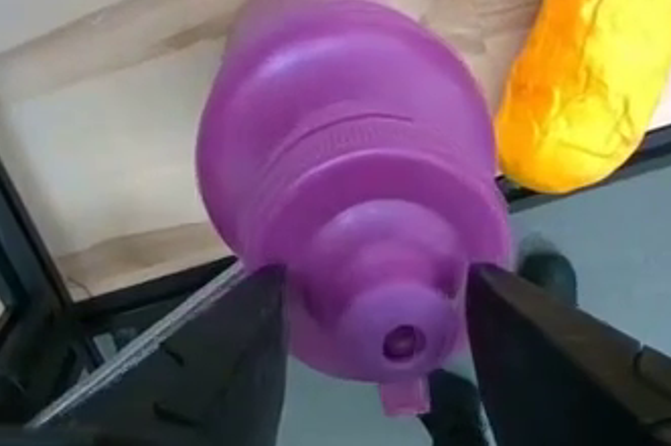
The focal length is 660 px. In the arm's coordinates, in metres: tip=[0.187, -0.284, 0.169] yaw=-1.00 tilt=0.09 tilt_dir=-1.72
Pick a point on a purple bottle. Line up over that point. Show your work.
Purple bottle: at (347, 177)
Going straight down, the gripper lands at: (382, 286)
Offset right in the image ≈ -0.006 m
Offset up in the image ≈ 0.018 m
Image right, in the arm's axes = (cos(yaw), sin(yaw)) = (cos(-1.00), sin(-1.00)) = (0.540, -0.841)
Image up, in the arm's axes = (-sin(yaw), cos(yaw)) = (0.841, 0.540)
Move = offset right · image right + offset up · image up = -0.006 · (0.540, -0.841) + 0.018 · (0.841, 0.540) = (0.012, 0.015) m
Goal = tip + move = (0.187, -0.284) + (0.012, 0.015) = (0.199, -0.269) m
Length of the move = √(0.012² + 0.015²) = 0.019 m
Lined up to begin with (within 0.02 m)? 0.019 < 0.02, so yes
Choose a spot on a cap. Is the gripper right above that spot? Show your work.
Cap: at (367, 299)
Going straight down, the gripper lands at: (382, 286)
Offset right in the image ≈ -0.005 m
Offset up in the image ≈ 0.004 m
Image right, in the arm's axes = (cos(yaw), sin(yaw)) = (cos(-1.00), sin(-1.00)) = (0.540, -0.841)
Image up, in the arm's axes = (-sin(yaw), cos(yaw)) = (0.841, 0.540)
Move = offset right · image right + offset up · image up = -0.005 · (0.540, -0.841) + 0.004 · (0.841, 0.540) = (0.001, 0.006) m
Goal = tip + move = (0.187, -0.284) + (0.001, 0.006) = (0.188, -0.278) m
Length of the move = √(0.001² + 0.006²) = 0.006 m
Lined up (within 0.02 m)? 0.006 < 0.02, so yes
